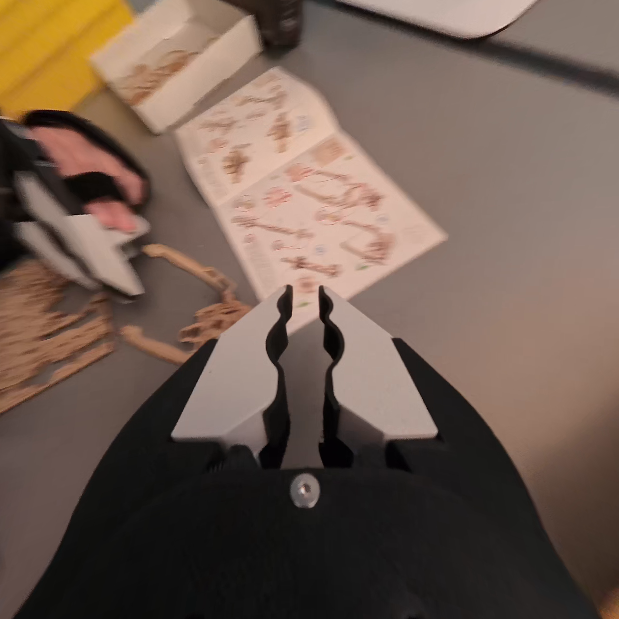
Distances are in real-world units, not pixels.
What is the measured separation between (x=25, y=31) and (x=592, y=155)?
60.9cm

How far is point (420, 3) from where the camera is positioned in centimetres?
27.6

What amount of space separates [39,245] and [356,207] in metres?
0.258

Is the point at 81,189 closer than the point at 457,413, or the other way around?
the point at 457,413

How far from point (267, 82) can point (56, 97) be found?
0.327 meters

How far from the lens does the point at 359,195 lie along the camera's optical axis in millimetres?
220

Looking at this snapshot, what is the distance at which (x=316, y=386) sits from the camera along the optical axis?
0.179m

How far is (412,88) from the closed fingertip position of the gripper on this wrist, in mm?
237

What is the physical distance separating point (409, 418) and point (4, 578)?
0.324 meters

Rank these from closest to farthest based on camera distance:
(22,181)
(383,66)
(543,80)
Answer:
(22,181), (543,80), (383,66)

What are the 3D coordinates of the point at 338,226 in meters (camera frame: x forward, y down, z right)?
(0.215, -0.069, 0.024)

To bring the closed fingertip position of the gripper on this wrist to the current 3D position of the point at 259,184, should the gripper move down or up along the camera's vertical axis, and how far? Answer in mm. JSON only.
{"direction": "up", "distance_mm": 108}

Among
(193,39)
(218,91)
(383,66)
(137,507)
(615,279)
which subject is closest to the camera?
(137,507)

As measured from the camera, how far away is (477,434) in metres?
0.064

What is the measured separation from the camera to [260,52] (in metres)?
0.326

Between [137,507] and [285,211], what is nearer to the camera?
[137,507]

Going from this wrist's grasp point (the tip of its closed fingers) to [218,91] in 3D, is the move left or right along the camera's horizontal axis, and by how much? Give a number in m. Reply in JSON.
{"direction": "left", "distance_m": 0.112}

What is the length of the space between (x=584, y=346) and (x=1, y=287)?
0.539 meters

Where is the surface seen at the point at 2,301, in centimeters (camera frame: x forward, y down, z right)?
(29.3, -0.9, -34.6)

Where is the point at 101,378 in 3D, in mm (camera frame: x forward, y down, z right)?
(227, 60, -182)

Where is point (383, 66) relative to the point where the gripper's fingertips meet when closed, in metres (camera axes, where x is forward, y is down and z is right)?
(0.111, -0.234, 0.077)

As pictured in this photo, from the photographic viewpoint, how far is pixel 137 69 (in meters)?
0.388

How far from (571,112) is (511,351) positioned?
0.641ft

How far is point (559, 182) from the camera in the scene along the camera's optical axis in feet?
0.597

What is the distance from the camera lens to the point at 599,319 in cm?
15.0

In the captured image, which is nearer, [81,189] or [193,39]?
[81,189]

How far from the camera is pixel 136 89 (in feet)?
1.215
